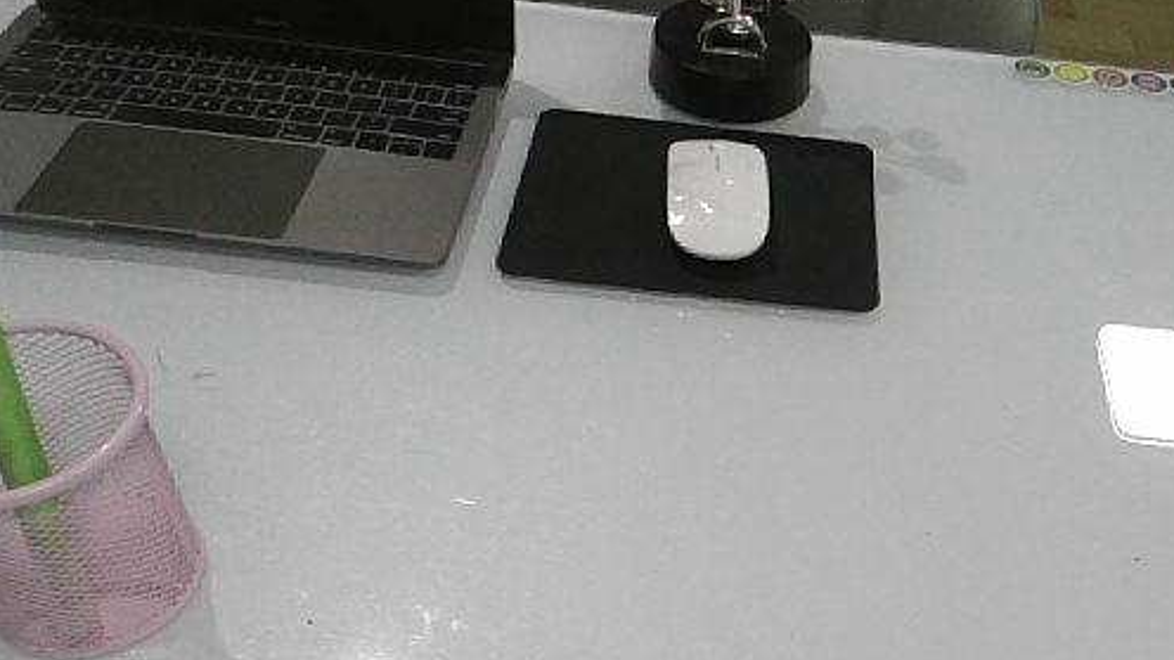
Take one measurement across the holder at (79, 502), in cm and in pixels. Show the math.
True size ≈ 12.3 cm
Opposite edges: (99, 334), (99, 656)
Apparent size = 656 − 334 = 322 px
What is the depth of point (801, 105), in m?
0.76
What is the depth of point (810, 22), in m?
0.93
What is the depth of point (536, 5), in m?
0.81
